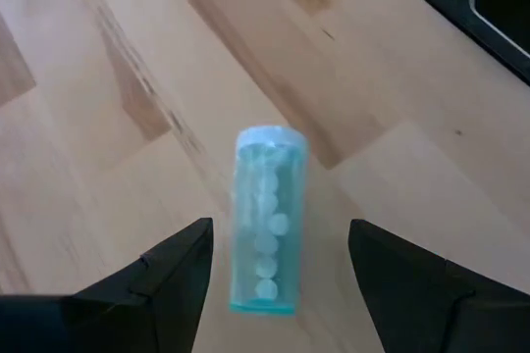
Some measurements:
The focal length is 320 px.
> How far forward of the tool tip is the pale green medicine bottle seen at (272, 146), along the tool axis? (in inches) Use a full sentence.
Counting only the direction the gripper points, the pale green medicine bottle seen at (272, 146) is ahead of the jaw tips by 0.6 inches.
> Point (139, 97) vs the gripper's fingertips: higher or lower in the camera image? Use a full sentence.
In the camera image, point (139, 97) appears higher than the gripper's fingertips.
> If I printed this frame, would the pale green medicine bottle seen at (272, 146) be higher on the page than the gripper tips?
Yes.
